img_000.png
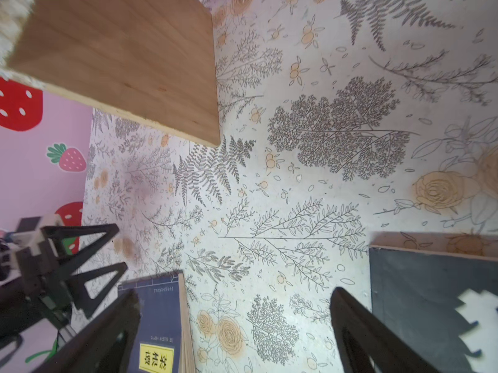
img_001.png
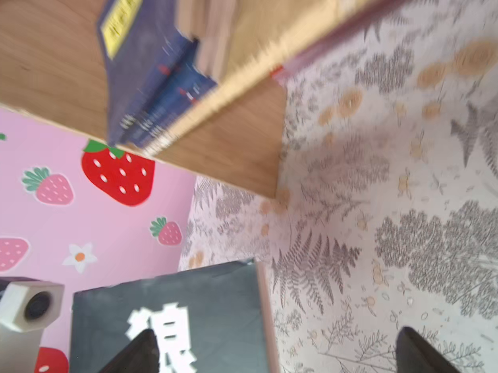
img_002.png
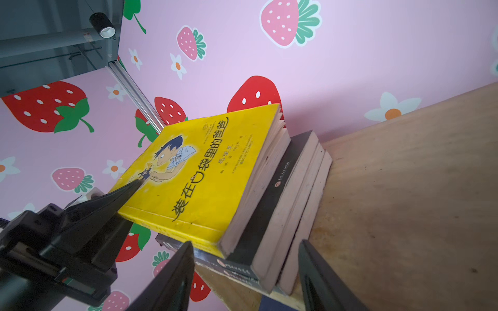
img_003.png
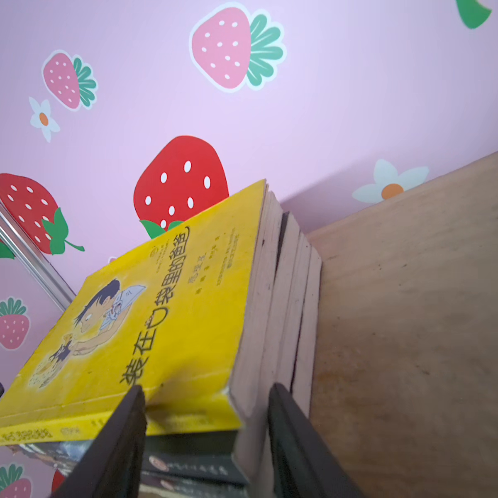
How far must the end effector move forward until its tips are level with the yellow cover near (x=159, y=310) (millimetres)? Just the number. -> 50
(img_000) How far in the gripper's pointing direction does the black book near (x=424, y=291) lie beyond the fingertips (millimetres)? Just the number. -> 38
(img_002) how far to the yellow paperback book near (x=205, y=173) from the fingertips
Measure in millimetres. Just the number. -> 75
